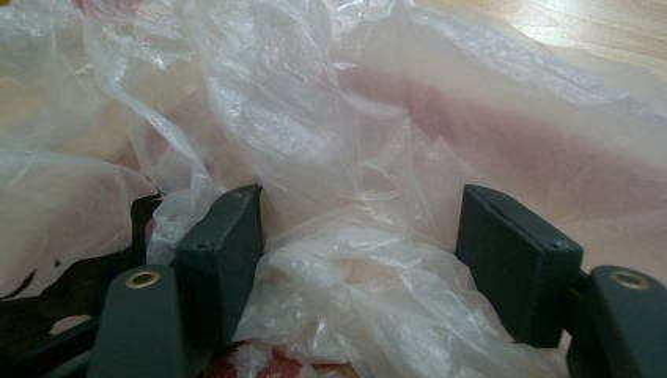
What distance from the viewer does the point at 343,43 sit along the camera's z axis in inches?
5.36

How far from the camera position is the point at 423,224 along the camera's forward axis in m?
0.11

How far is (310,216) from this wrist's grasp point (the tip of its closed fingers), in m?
0.02

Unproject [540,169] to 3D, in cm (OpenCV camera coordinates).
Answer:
(7.3, -0.7, 12.0)

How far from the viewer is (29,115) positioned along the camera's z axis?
0.415 ft

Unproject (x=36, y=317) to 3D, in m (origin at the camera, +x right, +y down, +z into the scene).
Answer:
(-0.069, 0.030, 0.080)

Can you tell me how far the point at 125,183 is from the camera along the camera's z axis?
10.0 cm

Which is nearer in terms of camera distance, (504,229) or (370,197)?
(504,229)

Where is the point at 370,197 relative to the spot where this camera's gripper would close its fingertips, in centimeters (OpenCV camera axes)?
(0.4, -0.4, 0.1)

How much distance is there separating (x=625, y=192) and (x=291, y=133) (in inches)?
4.36

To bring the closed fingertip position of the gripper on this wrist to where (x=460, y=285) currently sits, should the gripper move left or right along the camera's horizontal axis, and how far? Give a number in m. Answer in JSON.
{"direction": "right", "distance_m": 0.026}

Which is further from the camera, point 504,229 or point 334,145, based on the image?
point 334,145

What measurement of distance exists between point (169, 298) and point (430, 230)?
8.0 cm

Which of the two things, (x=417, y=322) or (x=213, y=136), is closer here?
(x=417, y=322)

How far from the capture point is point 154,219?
9.8 centimetres

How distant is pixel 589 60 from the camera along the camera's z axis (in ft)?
0.52

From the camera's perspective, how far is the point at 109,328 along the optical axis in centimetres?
5.4

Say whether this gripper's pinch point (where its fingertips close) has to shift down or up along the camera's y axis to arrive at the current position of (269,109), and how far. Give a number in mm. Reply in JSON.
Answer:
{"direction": "up", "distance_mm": 34}

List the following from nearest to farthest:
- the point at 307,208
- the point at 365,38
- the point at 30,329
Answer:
1. the point at 30,329
2. the point at 307,208
3. the point at 365,38

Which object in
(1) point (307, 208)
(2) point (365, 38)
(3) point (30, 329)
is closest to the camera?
(3) point (30, 329)

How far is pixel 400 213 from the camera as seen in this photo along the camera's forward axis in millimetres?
113

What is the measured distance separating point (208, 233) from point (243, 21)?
9.9cm

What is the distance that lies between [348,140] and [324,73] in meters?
0.03

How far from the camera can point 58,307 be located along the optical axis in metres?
0.08

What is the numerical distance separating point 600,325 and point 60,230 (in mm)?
122

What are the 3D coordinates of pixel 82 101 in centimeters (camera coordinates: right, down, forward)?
(-9.6, -3.4, 13.1)

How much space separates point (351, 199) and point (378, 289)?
1.29 inches
